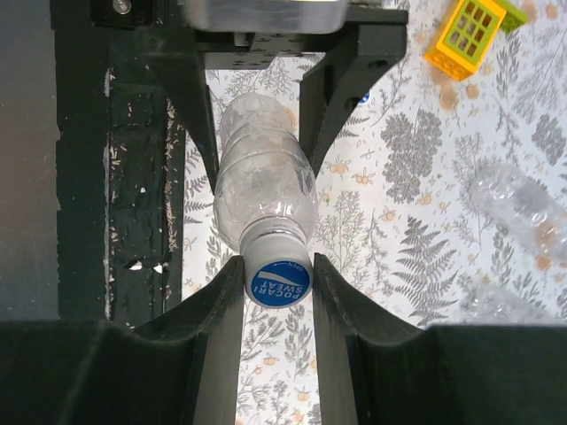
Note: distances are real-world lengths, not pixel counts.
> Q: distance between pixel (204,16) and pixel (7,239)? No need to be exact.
roughly 44 centimetres
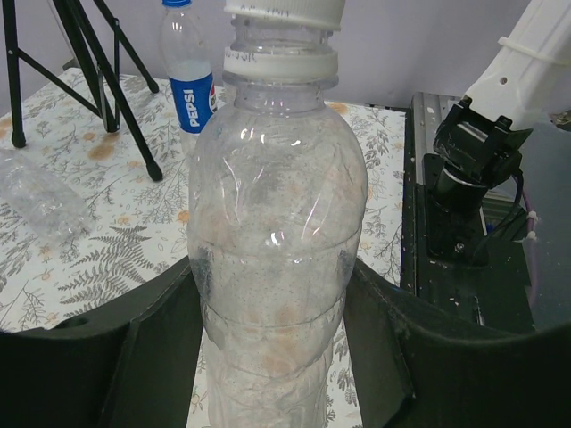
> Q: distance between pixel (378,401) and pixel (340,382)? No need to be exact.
roughly 26 centimetres
